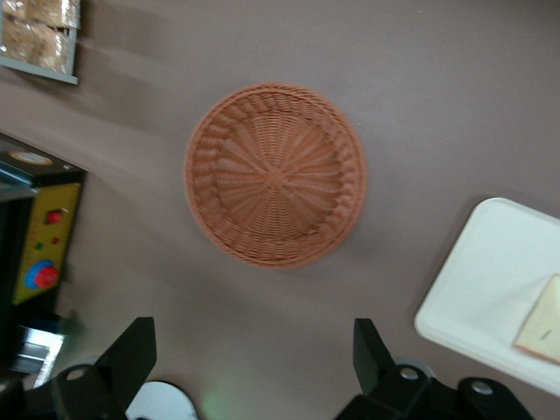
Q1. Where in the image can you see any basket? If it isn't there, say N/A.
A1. (276, 175)

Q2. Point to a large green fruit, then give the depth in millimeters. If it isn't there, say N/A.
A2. N/A

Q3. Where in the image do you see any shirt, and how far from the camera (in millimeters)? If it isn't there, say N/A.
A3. N/A

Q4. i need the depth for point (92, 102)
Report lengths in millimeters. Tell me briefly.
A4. Maybe 624 mm.

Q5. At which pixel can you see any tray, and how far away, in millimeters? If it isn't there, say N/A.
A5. (490, 297), 563 mm

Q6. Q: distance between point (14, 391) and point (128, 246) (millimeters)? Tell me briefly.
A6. Straight line: 615 mm.

